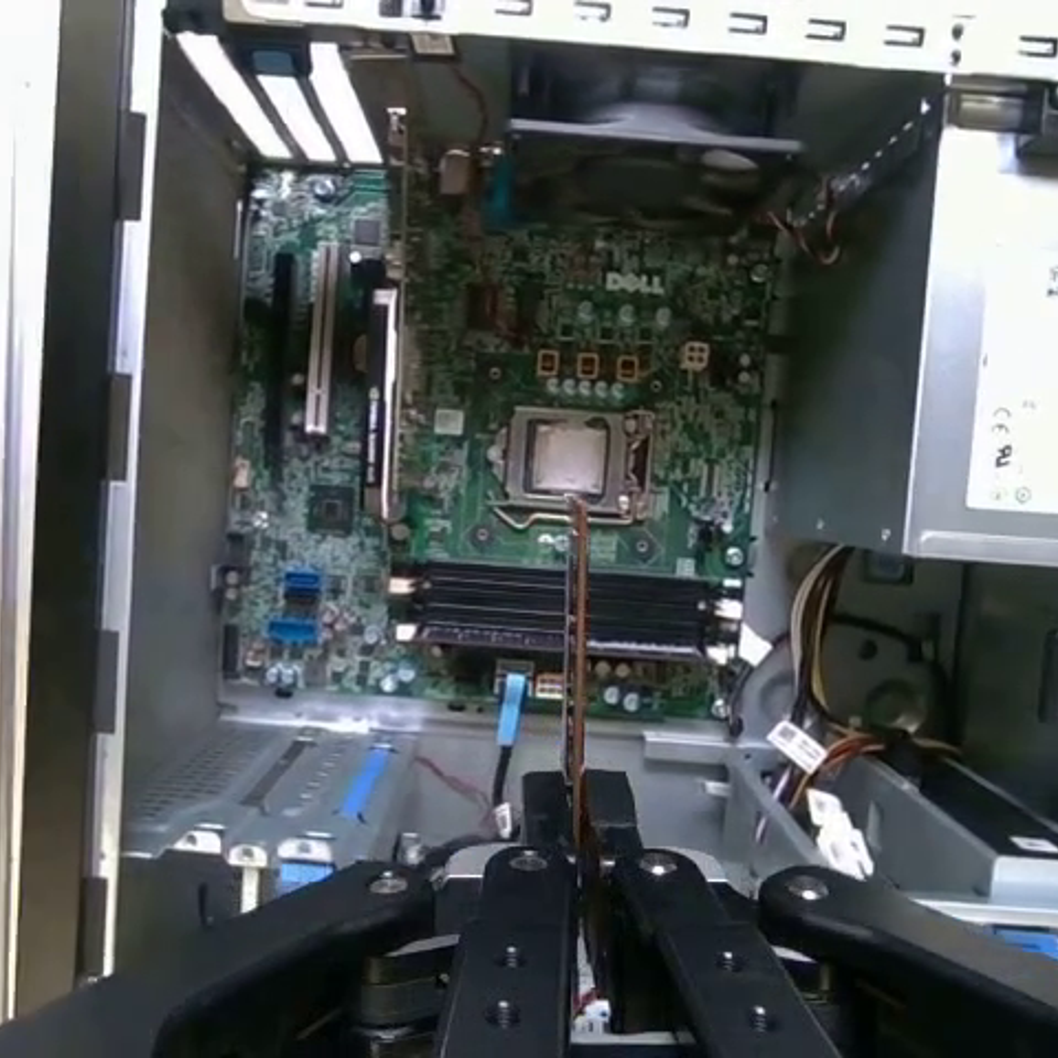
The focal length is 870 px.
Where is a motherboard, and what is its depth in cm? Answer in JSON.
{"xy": [422, 419], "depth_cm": 40.2}
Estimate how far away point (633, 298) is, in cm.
40.2
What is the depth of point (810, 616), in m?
0.406
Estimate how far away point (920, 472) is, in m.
0.264
